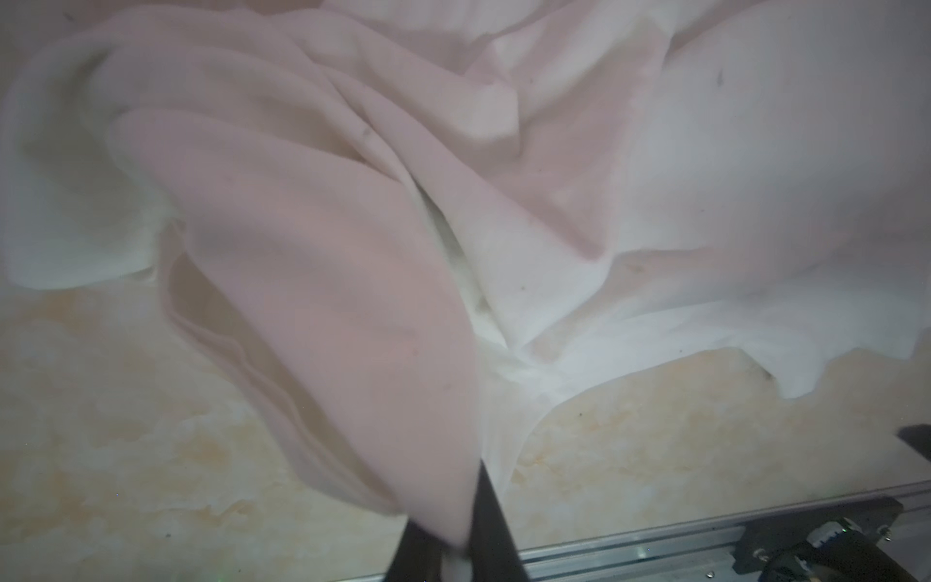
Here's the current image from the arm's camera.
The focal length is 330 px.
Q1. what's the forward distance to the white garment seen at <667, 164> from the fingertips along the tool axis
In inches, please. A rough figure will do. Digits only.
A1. 5

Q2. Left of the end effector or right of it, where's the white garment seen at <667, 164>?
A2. right

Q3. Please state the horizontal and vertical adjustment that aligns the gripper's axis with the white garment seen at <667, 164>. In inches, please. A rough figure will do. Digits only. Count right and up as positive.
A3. (4, 3)

